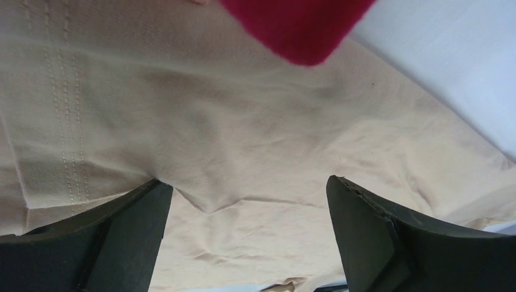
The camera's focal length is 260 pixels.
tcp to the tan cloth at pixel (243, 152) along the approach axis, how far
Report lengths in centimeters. 1.0 centimetres along the approach axis.
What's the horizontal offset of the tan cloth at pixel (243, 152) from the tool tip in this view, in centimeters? Approximately 0.5 centimetres left.
